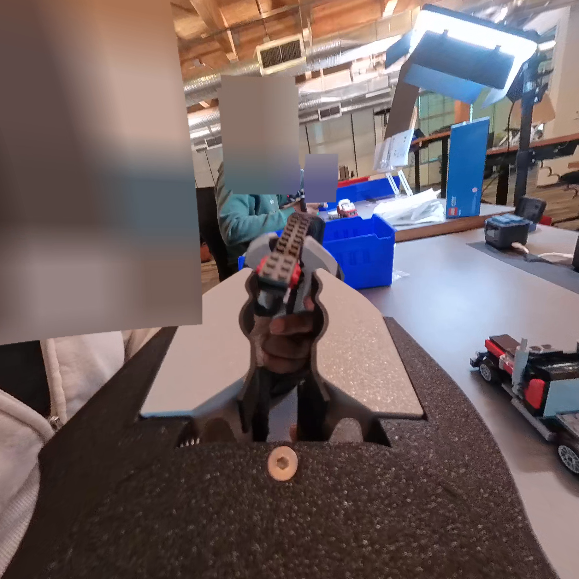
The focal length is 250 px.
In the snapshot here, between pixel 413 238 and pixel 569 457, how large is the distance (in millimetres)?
617

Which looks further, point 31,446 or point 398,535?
point 31,446

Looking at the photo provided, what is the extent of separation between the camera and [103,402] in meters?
0.064

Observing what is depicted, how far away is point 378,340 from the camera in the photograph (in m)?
0.085

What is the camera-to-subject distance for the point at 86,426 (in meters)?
0.059

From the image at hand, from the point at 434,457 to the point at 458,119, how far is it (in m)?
5.721

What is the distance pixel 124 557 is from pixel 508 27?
94.6 centimetres

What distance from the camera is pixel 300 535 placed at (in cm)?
4.2

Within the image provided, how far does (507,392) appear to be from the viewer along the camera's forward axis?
227 mm

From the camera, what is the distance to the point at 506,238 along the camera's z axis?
1.659ft

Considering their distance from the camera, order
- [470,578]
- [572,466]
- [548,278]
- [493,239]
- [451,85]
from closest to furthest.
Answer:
[470,578] → [572,466] → [548,278] → [493,239] → [451,85]

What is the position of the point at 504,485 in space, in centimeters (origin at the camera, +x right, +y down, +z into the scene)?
(4.3, 3.9, 5.2)

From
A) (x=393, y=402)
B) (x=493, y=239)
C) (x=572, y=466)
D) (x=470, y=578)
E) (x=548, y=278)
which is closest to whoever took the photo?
(x=470, y=578)

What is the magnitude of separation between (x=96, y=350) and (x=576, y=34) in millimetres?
6674

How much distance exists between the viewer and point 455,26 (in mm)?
581

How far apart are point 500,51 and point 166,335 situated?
0.911m

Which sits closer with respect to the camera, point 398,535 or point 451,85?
point 398,535

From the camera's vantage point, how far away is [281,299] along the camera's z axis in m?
0.213

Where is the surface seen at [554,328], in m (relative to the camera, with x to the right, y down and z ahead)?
(0.295, 0.043, 0.286)

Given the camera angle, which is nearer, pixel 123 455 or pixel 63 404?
pixel 123 455

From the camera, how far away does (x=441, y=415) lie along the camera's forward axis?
0.209 ft

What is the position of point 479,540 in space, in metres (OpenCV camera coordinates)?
(0.031, 0.041, 0.042)

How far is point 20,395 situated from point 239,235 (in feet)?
2.840
